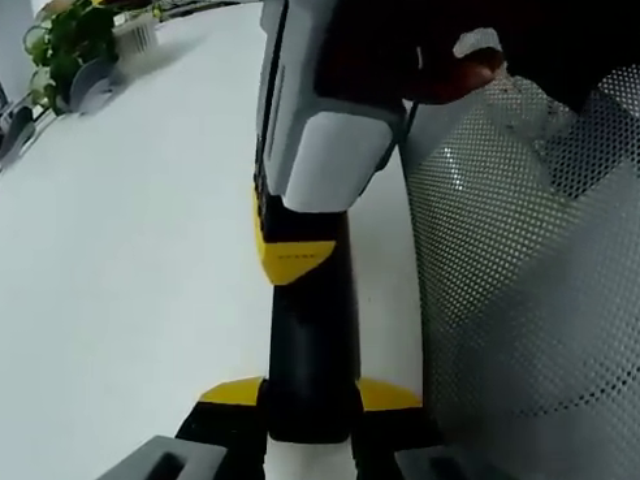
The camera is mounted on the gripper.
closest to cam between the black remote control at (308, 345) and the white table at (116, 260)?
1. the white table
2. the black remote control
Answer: 2.
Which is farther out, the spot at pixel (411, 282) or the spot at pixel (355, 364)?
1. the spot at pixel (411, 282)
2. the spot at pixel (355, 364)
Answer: 1.
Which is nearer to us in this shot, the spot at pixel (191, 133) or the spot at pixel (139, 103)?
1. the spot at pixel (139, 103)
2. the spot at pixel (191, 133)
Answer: 2.
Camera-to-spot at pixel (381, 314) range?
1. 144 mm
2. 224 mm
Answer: 1.
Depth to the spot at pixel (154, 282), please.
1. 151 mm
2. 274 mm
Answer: 1.
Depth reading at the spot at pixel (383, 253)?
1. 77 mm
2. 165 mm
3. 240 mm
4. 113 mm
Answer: 2.
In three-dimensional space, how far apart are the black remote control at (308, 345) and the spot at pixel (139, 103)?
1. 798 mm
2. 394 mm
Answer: 2.
